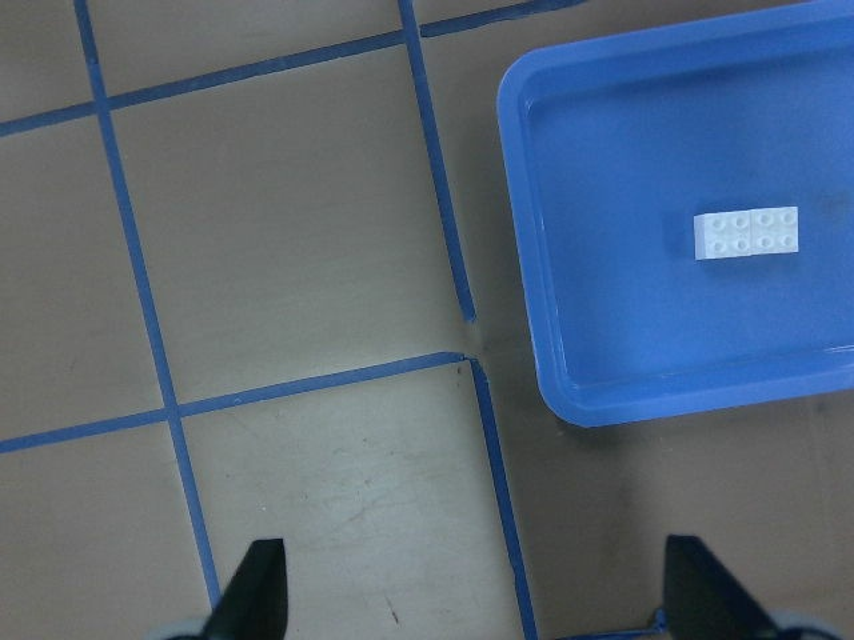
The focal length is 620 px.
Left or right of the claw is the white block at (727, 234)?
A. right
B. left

A

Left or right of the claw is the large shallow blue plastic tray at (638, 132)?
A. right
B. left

A

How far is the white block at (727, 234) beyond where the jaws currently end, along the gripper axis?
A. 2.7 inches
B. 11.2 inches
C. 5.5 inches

B

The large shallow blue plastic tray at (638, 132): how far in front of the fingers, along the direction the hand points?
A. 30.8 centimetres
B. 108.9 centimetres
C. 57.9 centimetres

A

